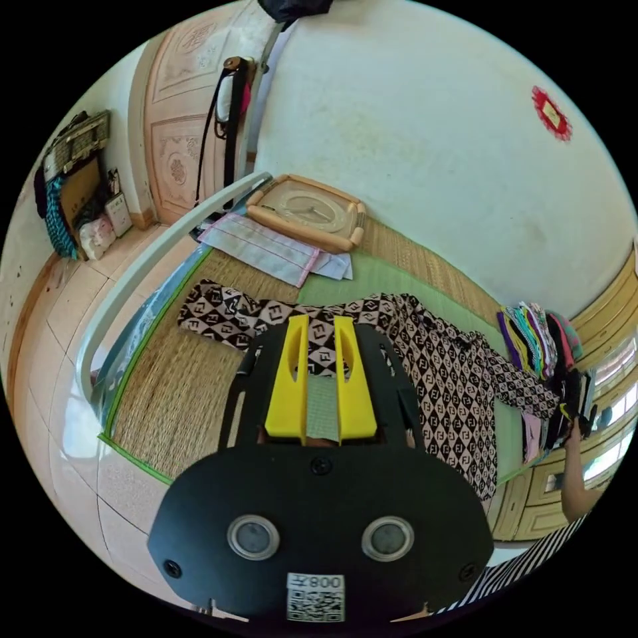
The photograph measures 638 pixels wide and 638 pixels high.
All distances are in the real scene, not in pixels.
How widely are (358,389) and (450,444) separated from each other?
0.546 metres

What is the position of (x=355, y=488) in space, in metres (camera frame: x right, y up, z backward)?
(0.010, -0.047, -0.041)

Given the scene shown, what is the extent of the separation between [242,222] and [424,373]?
0.651 m

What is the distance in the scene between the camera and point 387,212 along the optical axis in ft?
2.279

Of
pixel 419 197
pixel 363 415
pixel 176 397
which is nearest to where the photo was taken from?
pixel 363 415

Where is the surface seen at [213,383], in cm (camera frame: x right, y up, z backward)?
(-19.6, -10.9, -30.0)

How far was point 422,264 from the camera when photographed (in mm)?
712

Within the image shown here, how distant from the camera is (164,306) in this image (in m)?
0.320

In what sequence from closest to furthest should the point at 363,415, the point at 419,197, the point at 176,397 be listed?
the point at 363,415, the point at 176,397, the point at 419,197

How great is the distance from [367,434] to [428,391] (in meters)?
0.474

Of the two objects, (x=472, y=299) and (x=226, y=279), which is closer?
(x=226, y=279)

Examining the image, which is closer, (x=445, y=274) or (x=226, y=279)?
(x=226, y=279)

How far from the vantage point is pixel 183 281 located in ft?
1.171

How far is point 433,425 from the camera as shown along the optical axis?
0.390 metres

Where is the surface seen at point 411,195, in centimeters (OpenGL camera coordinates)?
(37.2, 52.6, -60.2)

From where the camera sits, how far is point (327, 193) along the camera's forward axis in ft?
2.081

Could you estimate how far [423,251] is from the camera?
0.766 m

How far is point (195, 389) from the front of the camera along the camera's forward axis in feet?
0.933

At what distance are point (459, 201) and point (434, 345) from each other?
2.076 ft

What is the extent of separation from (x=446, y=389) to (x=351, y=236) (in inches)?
21.07

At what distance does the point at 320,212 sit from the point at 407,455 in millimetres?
674

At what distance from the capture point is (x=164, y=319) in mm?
311

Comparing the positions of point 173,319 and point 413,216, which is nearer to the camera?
point 173,319
